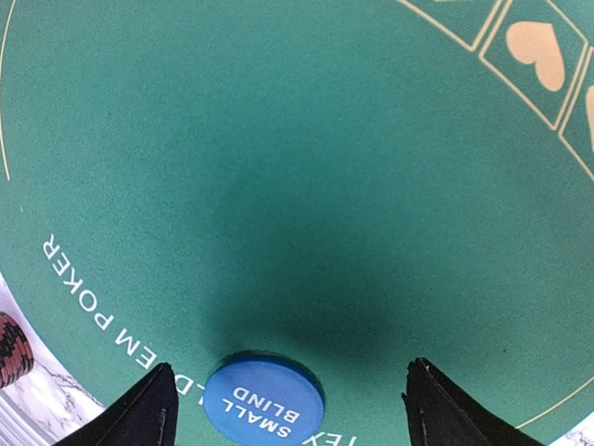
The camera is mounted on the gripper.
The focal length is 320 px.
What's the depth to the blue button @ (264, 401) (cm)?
Around 11 cm.

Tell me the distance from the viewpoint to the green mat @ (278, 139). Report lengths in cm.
10 cm, roughly.

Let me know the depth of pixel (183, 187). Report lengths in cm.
10 cm, roughly.

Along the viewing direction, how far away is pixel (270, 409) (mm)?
It's about 111 mm away.

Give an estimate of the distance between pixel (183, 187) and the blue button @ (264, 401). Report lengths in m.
Just about 0.09 m.

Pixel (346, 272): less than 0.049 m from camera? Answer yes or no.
no

